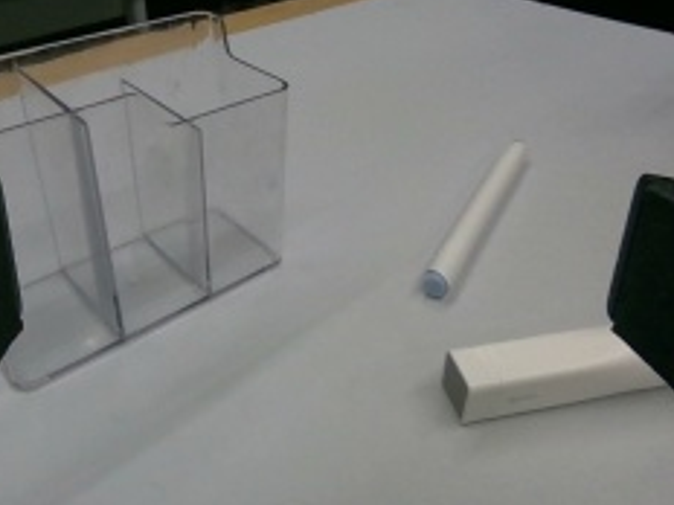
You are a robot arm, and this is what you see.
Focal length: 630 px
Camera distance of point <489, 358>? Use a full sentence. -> Along the camera's viewing axis, point <489, 358> is 9.0 inches out.
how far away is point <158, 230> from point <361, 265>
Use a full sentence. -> Between point <361, 265> and point <158, 230>, the distance is 4.1 inches.
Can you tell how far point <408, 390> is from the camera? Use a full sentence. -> Point <408, 390> has a depth from the camera of 9.4 inches.
